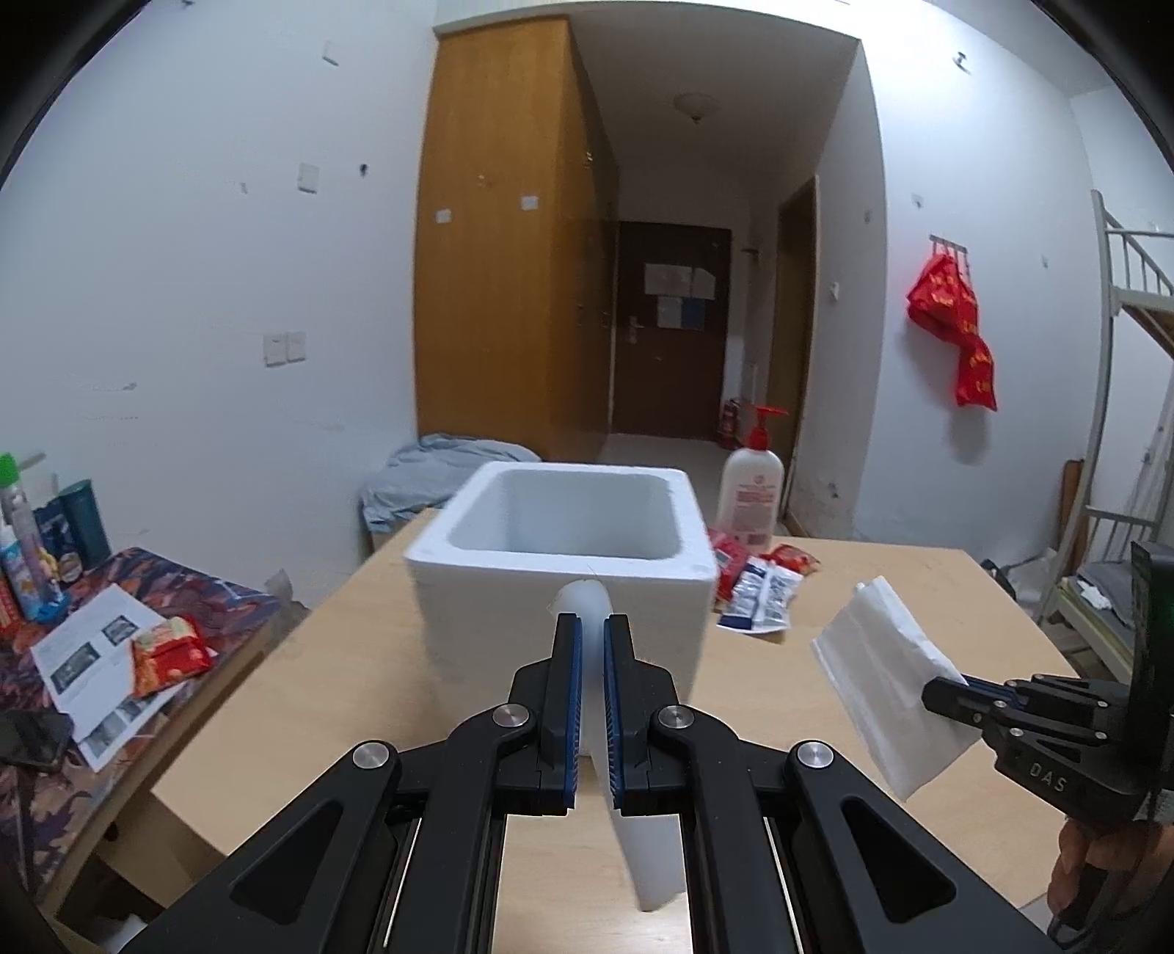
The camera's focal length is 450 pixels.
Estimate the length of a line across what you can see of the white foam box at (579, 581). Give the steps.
Real size ~ 17.0 cm
Endpoints: (417, 599), (716, 567)
Size in pixels = sqrt((716 - 417)**2 + (599 - 567)**2) = 301 px
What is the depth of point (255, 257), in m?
0.79
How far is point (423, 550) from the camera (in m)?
0.25
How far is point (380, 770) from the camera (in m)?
0.06
